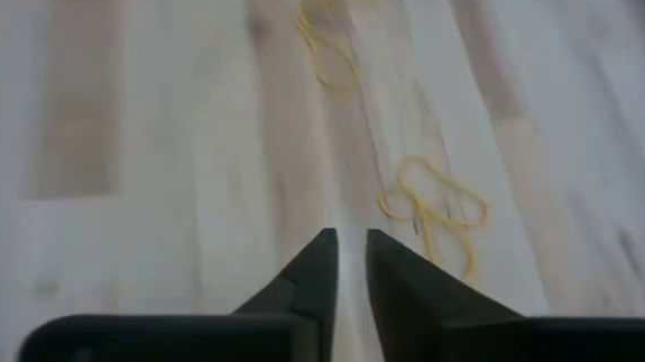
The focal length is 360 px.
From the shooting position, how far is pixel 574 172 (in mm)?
284

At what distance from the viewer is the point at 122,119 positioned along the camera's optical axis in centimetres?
22.9

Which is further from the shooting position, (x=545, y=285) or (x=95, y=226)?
(x=545, y=285)

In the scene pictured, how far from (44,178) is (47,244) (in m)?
0.039

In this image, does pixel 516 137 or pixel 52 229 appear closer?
pixel 52 229

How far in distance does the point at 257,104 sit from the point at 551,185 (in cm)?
22.6

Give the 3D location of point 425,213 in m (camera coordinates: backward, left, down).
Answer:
(-0.248, -0.070, 0.022)

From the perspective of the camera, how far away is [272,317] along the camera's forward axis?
1.42 inches

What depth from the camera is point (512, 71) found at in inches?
12.09

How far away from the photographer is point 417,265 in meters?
0.081

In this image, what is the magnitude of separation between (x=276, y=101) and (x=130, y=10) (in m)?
0.123

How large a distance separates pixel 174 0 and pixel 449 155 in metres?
0.232

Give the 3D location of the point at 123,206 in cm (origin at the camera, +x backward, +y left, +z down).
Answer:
(-21.2, 11.7, 1.5)

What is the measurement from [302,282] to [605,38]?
412 mm

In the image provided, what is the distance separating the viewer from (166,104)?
0.782ft

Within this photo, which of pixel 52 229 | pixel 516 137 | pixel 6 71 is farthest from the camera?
pixel 516 137

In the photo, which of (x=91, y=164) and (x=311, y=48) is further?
(x=311, y=48)

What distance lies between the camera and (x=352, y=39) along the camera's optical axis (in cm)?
28.6

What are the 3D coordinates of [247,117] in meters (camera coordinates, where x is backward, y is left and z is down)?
(-0.246, 0.051, -0.043)

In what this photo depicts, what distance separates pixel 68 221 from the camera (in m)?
0.204

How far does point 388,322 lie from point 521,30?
0.334 metres

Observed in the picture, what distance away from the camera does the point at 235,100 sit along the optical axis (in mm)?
249

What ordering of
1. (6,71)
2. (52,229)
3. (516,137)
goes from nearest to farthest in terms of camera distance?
1. (52,229)
2. (6,71)
3. (516,137)
